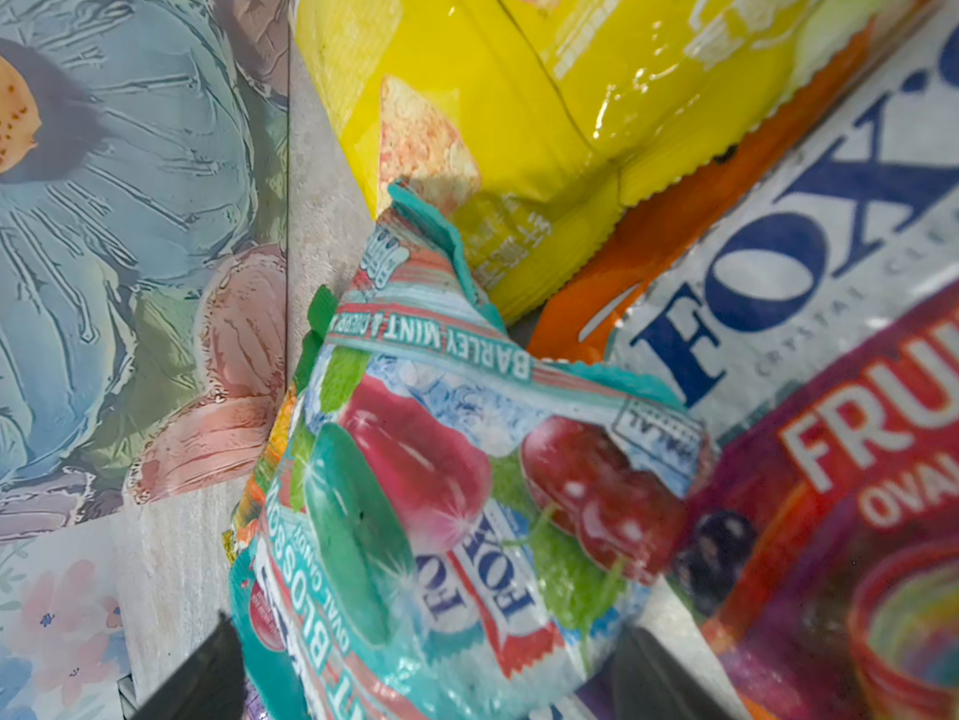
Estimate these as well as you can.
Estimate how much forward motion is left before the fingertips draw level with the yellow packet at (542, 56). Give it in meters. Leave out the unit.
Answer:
0.065
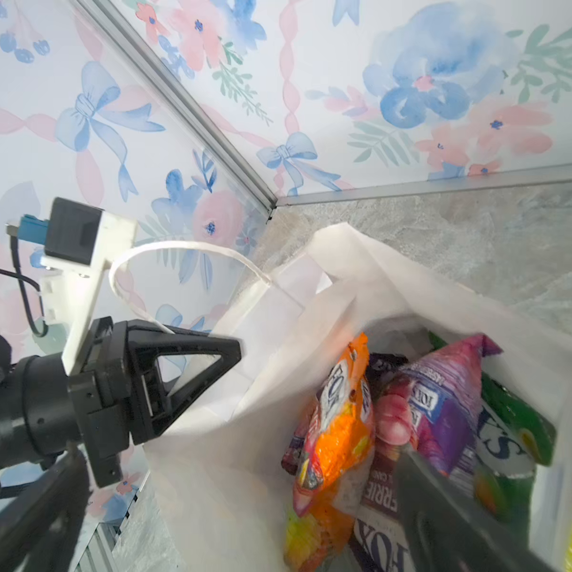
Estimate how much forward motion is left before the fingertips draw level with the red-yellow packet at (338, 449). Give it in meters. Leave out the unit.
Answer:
0.069
